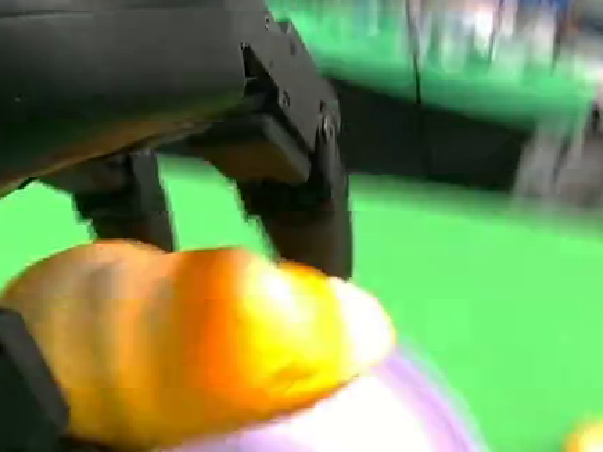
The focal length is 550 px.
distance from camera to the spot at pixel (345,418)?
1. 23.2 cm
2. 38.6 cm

1.

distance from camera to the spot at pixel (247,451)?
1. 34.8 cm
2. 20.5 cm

2.

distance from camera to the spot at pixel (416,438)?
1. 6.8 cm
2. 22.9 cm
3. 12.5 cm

2.

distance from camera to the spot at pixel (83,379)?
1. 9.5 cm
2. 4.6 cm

1.

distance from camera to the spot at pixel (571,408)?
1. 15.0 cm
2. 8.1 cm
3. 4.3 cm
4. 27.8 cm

4.

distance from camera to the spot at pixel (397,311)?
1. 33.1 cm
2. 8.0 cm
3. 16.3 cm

1.

